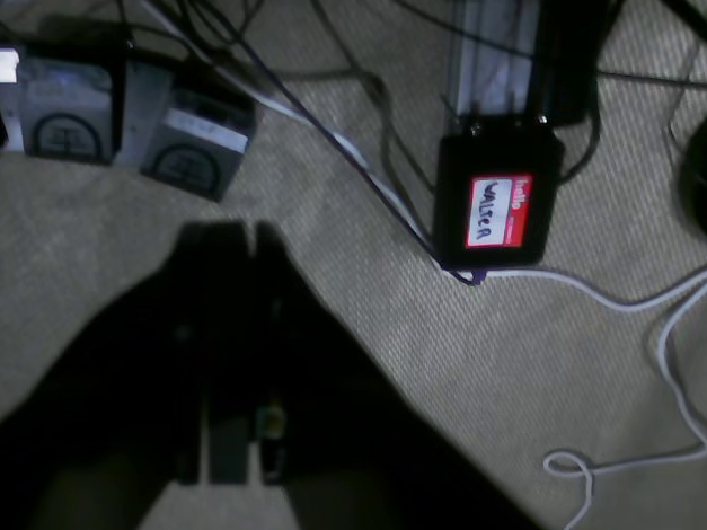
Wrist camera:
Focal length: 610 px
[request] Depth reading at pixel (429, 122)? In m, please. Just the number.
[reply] 0.588
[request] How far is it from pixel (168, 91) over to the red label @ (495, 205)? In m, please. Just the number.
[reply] 0.298
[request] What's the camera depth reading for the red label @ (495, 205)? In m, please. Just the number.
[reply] 0.552
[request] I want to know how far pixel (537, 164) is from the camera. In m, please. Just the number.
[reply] 0.532
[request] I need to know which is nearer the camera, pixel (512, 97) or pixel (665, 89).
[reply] pixel (512, 97)
